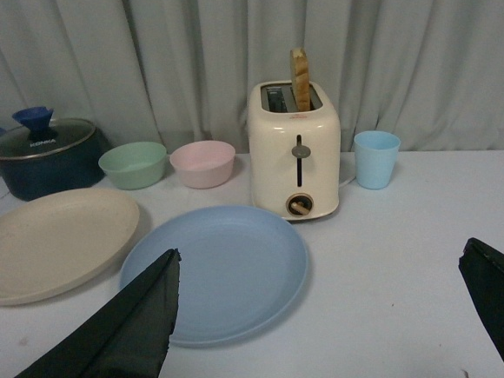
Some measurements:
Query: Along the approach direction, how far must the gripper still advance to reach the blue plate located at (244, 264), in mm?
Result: 253 millimetres
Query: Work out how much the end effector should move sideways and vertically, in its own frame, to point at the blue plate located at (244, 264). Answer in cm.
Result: left by 5.3 centimetres, then down by 25.7 centimetres
